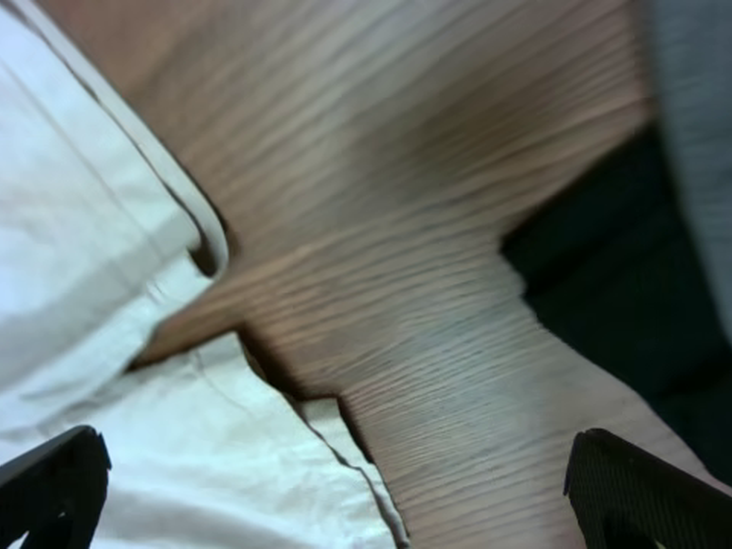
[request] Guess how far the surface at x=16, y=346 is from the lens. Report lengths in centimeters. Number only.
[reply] 32.1
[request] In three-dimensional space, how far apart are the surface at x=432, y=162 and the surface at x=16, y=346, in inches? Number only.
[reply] 11.8
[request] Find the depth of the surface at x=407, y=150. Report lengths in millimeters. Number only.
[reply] 238
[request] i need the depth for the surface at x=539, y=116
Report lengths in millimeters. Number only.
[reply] 225
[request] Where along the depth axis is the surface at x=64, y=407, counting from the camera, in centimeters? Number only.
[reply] 33.9
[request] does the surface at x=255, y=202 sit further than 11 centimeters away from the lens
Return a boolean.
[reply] true
